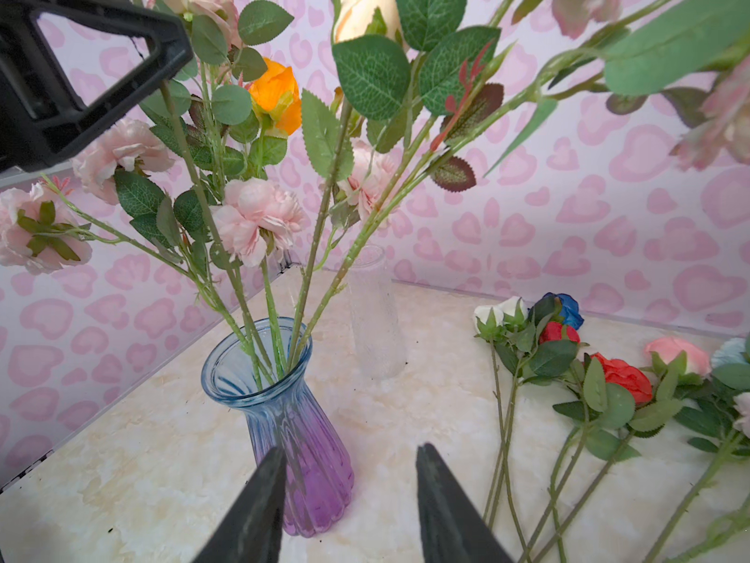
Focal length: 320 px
> When listing objects in order starting from the image's left edge, does the vase @ 287,419 come before or after the gripper?
1: after
2: before
2
> If the vase @ 287,419 and the pale pink flower @ 5,237 swapped places, which one would move rightward in the picture, the vase @ 287,419 or the pale pink flower @ 5,237?
1: the pale pink flower
2: the vase
1
> If fog creeps into the image from the bottom edge, which of the pale pink flower @ 5,237 or the vase @ 287,419 is swallowed first?
1: the pale pink flower
2: the vase
2
> If only the pale pink flower @ 5,237 can be moved, which way, right or left, should it go in the camera image to line up with the gripper?
1: right
2: left
1
> With y measured upward from the image's bottom edge, which of the pale pink flower @ 5,237 or the thin green flower stem @ 708,472 comes first when sorting by y ascending?
1: the thin green flower stem
2: the pale pink flower
1
> Which direction, left or right, do you sweep the thin green flower stem @ 708,472 to get it farther from the gripper, as the camera sees it?
1: left
2: right
2
